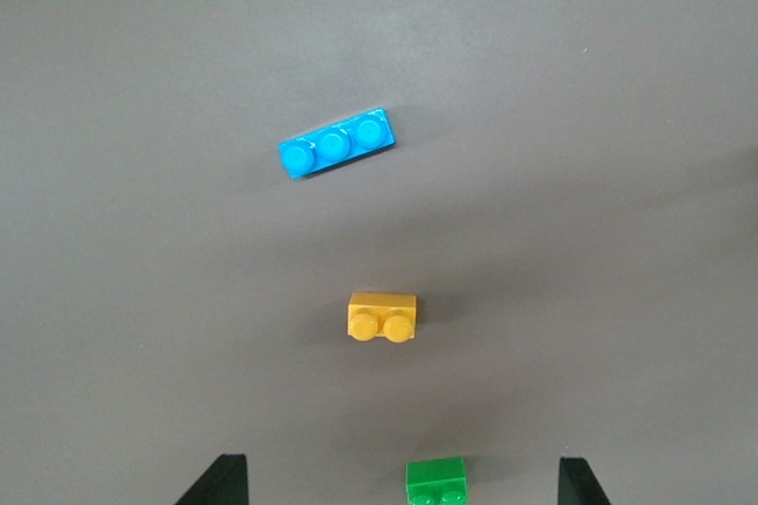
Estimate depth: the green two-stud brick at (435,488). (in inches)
21.1 in
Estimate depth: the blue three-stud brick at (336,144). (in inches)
16.9 in
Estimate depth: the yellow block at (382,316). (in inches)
19.1 in
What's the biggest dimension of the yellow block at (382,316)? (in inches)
2.5 in
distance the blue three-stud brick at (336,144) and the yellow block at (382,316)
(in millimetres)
159 mm
